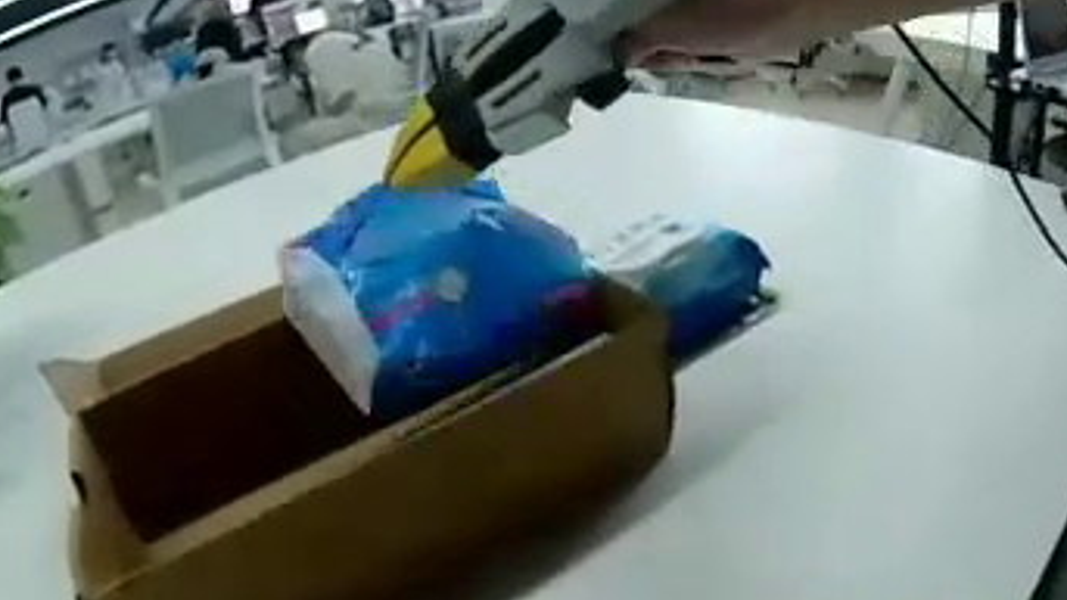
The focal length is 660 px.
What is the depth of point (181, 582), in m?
0.22
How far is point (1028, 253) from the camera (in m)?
0.44
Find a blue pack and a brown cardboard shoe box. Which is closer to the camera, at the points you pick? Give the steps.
Blue pack: at (427, 287), depth ≈ 29.1 cm
Brown cardboard shoe box: at (247, 526), depth ≈ 23.0 cm
Compare the depths: 23.0 < 29.1
Closer to the camera: brown cardboard shoe box
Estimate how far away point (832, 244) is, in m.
0.51
